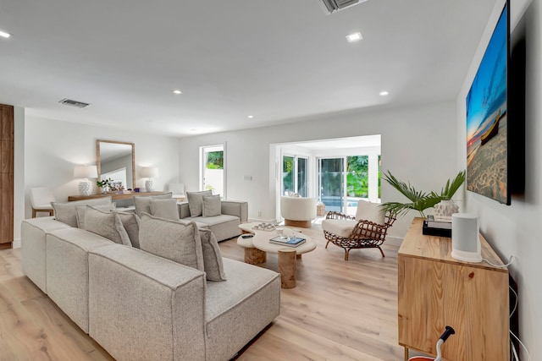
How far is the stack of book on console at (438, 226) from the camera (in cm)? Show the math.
Edge pixels: (422, 226), (451, 226)
Physical size ≈ 24.2 cm
Size in pixels = 451 - 422 = 29 px
Focal length ≈ 240 px
Depth = focal length * physical size / size in pixels = 240 * 24.2 / 29 = 200.3 cm
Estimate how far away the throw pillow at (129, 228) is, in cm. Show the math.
Edge pixels: (122, 211), (139, 248)
Physical size ≈ 36.6 cm
Size in pixels = sqrt((139 - 122)^2 + (248 - 211)^2) = 41 px
Depth = focal length * physical size / size in pixels = 240 * 36.6 / 41 = 214.2 cm
